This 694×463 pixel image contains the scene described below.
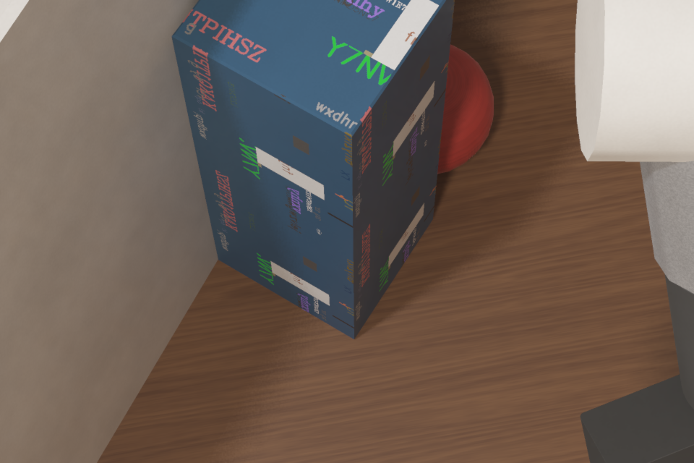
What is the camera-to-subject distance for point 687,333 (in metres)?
0.486

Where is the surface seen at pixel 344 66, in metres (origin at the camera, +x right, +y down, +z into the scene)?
(-0.001, -0.055, 0.559)

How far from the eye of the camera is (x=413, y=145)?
640mm

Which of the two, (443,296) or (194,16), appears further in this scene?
(443,296)

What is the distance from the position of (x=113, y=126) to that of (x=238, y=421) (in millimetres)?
206

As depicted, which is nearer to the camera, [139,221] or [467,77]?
[139,221]

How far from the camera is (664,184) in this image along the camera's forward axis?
44.4 centimetres

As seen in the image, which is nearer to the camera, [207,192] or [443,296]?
[207,192]

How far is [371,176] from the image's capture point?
23.79 inches

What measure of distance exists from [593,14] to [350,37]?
154mm

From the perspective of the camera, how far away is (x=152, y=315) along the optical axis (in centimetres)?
69.3

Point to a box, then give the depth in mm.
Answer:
[317, 139], 568 mm

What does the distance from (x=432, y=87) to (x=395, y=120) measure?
0.033 metres

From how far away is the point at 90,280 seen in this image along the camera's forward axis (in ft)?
1.969

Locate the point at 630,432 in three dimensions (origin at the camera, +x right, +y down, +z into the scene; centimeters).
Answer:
(8.6, 6.1, 51.5)

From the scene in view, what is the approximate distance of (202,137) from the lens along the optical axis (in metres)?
0.630

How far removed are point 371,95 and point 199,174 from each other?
13.2cm

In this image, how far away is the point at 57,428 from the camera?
2.108 feet
